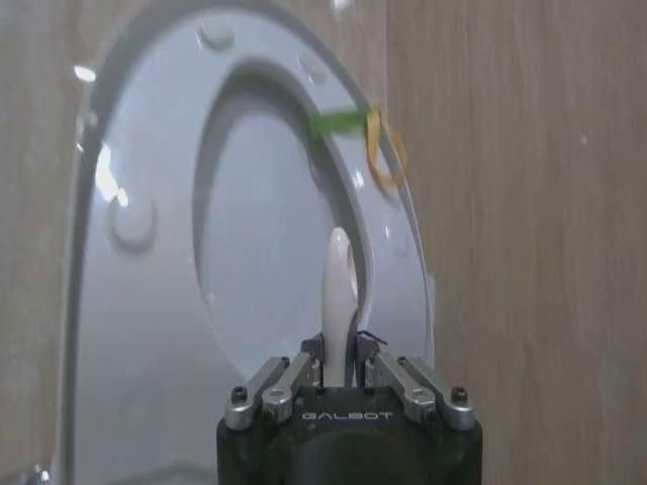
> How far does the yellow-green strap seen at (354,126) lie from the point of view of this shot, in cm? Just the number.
45.5
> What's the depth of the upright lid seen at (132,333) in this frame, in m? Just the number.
0.257
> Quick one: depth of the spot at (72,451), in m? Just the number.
0.232
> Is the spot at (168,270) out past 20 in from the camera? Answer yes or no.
No
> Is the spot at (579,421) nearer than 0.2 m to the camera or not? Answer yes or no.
No
